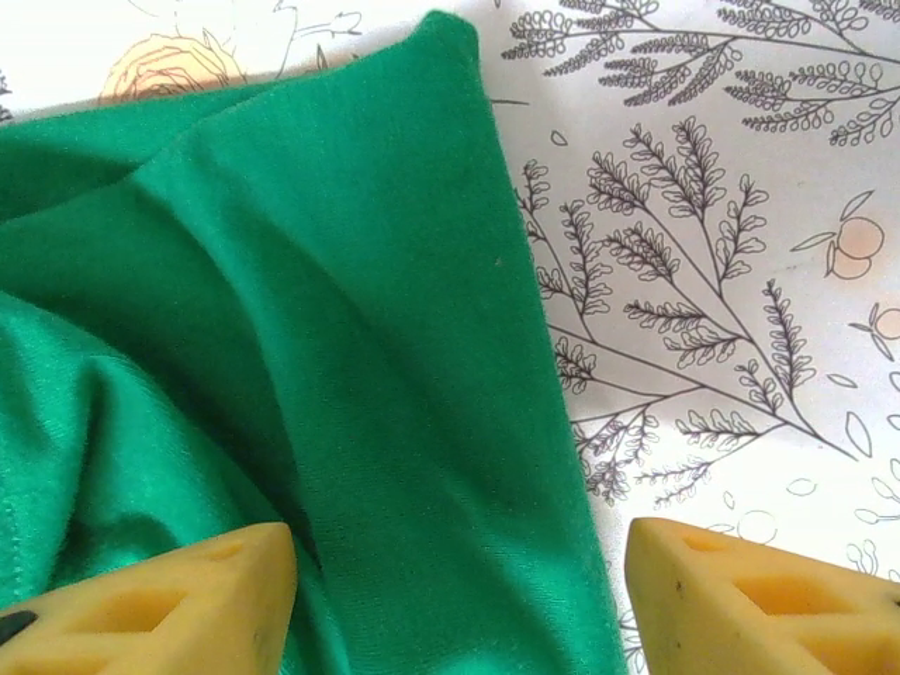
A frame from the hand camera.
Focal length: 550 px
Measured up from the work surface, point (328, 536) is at 1.4 in.
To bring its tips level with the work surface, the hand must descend 1.7 in.
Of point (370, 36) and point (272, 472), point (370, 36) is lower.
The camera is 5.1 in above the work surface.
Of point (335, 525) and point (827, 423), point (335, 525) is higher.
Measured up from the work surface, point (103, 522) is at 1.5 in.
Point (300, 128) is 0.8 in above the work surface.
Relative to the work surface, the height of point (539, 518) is 0.9 in.
